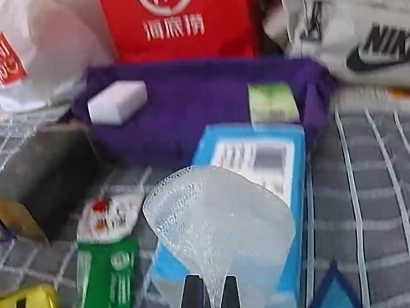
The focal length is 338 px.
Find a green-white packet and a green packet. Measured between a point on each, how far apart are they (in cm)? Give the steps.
Green-white packet: at (273, 103), depth ≈ 36.0 cm
Green packet: at (102, 298), depth ≈ 23.9 cm
Offset in the image plane ≈ 23.6 cm
Depth offset = 36.0 - 23.9 = 12.1 cm
Total distance = sqrt(offset in the image plane^2 + depth offset^2) = sqrt(23.6^2 + 12.1^2) = 26.5 cm
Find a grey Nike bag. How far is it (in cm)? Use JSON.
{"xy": [383, 30], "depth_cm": 36.3}
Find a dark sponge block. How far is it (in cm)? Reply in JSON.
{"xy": [44, 177], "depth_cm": 29.2}
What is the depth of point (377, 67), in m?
0.40
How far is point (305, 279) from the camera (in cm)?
24.2
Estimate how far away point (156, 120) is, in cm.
42.5
